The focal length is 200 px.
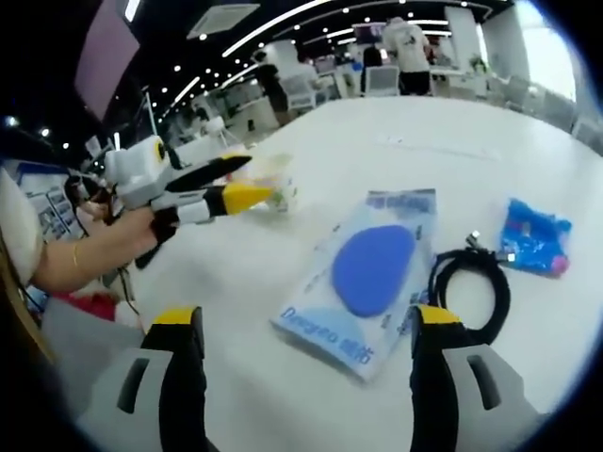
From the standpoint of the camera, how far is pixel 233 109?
4.344 metres

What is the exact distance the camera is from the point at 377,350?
0.126 m

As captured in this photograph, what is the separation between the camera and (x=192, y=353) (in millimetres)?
63

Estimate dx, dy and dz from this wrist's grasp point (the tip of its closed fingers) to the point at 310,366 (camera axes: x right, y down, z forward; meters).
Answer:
(-0.007, 0.071, 0.014)

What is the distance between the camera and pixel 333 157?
413 millimetres

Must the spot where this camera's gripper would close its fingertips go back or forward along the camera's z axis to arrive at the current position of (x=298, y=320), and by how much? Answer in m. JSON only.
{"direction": "forward", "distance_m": 0.030}

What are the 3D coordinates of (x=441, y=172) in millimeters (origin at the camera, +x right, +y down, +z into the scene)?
(223, -81, 268)

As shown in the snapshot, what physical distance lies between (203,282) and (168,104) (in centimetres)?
573.7

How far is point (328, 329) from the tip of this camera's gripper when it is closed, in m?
0.040

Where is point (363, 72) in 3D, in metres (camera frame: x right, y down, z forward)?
(0.655, -1.711, 1.738)

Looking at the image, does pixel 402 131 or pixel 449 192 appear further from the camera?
pixel 402 131

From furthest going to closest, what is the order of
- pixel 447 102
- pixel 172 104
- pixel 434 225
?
pixel 172 104 → pixel 447 102 → pixel 434 225

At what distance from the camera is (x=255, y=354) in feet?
0.533

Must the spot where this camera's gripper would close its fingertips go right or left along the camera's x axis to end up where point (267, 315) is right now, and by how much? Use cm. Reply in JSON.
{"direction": "left", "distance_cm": 5.2}

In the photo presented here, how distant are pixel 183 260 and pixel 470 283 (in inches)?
16.75

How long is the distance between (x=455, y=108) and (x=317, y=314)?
794 mm

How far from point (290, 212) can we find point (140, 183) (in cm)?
21.4

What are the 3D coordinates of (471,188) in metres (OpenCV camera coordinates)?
(0.249, -0.050, 0.221)

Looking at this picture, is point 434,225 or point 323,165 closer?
point 434,225

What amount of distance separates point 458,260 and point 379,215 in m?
0.113

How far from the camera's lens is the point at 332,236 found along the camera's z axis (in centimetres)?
23.2

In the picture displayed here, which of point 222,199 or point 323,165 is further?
point 323,165

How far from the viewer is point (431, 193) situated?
0.650 feet

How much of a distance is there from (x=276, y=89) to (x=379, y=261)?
380.4cm

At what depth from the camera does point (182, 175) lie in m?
0.219

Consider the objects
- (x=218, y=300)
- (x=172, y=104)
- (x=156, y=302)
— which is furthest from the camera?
(x=172, y=104)

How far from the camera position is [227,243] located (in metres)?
0.307
